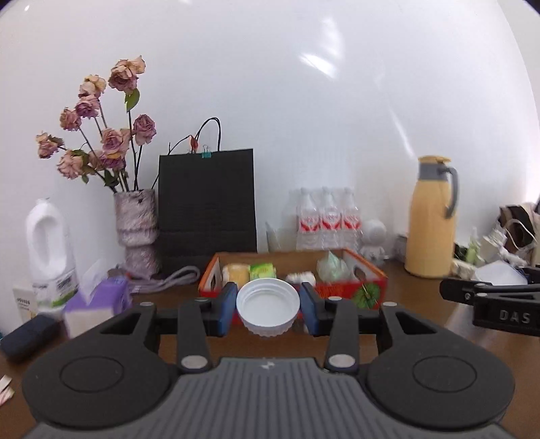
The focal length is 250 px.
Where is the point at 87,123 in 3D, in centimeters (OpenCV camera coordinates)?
(-61.0, -34.6, 63.6)

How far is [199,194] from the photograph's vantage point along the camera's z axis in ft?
1.97

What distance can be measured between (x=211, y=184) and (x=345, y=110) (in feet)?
1.50

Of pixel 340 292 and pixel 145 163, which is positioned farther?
pixel 145 163

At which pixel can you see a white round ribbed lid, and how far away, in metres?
[268, 304], 0.134 metres

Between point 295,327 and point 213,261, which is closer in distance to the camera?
point 295,327

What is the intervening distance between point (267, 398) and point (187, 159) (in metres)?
0.62

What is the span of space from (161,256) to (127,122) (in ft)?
1.43

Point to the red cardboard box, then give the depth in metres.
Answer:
(371, 287), 0.405 metres

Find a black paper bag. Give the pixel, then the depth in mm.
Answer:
(208, 206), 602 mm

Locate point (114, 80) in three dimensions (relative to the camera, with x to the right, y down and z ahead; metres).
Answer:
(-0.308, -0.292, 0.372)

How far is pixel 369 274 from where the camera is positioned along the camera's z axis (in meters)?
0.48

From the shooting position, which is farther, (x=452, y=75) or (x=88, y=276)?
(x=452, y=75)

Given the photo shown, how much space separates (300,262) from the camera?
614 mm

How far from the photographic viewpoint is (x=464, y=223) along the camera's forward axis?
29.96 inches

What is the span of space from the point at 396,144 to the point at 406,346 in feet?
2.62

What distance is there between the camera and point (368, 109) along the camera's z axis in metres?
0.69

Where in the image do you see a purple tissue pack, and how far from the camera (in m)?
[98, 301], 0.320 m

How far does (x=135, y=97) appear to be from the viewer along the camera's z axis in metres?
0.42

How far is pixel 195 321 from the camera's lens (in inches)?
3.20

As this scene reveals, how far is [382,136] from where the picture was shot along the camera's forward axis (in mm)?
701
